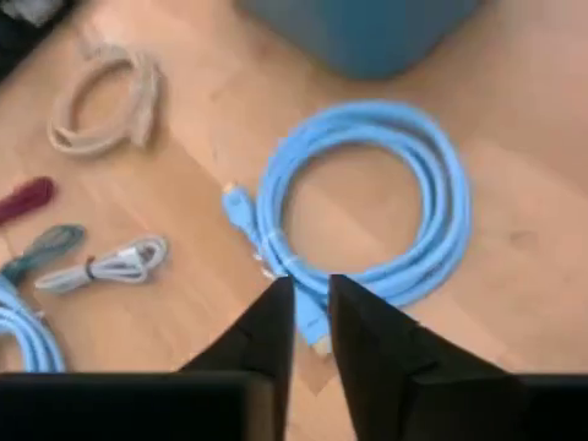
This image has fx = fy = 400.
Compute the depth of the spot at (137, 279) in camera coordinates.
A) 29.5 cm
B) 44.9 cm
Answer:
A
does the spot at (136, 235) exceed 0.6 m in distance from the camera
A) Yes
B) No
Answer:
B
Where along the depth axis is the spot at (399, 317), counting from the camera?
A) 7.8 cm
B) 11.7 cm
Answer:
A
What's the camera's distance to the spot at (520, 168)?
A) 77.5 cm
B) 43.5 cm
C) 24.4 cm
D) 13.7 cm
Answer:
C
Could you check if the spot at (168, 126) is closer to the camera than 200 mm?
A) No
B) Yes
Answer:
A
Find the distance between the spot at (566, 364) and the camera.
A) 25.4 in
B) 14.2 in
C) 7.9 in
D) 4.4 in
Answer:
C
